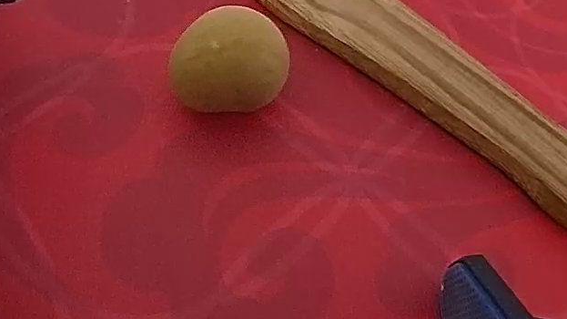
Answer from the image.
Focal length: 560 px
### Along the camera's left-right direction, which way would the long wavy wooden back-scratcher have to move to get closer to the small round tan-green longan-like fruit at 226,60: right or left?
Left.

### To approach the long wavy wooden back-scratcher from the side away from the small round tan-green longan-like fruit at 226,60, do I come in from the right or left, in the camera view?
Right.

